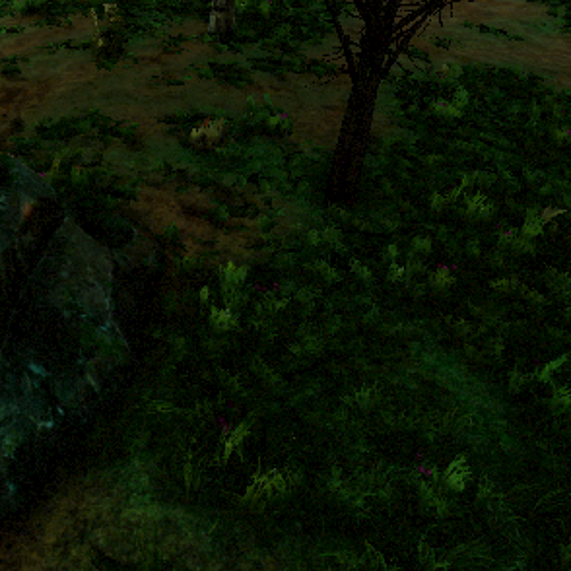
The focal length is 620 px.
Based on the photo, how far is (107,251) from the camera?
459cm

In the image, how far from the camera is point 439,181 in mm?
6726

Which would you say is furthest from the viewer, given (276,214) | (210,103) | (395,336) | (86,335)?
(210,103)

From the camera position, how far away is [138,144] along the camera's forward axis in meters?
6.76

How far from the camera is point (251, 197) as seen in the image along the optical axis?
6149 mm

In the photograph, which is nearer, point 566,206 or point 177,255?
point 177,255

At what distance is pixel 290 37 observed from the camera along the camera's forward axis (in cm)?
1025

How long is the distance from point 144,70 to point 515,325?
20.1 feet

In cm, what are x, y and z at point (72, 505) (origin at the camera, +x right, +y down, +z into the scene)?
(-122, 124, 345)

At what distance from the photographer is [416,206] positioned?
6304mm

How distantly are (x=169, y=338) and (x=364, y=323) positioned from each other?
1.43 metres

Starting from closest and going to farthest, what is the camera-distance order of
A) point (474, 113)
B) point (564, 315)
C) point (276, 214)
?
point (564, 315) → point (276, 214) → point (474, 113)

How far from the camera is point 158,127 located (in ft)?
23.3

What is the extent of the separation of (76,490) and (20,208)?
1.84m

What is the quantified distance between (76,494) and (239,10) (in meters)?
9.75

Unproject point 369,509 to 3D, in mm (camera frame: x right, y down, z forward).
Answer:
(435, 1238, 3670)

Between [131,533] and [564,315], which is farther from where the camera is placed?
[564,315]

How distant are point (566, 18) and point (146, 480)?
13.0 meters

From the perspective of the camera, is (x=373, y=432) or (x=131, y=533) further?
(x=373, y=432)

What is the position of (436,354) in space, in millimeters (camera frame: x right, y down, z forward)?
(1034, 474, 4721)

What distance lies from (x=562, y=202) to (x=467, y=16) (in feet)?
25.0

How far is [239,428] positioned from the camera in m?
3.47

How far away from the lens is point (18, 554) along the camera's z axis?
3240 mm
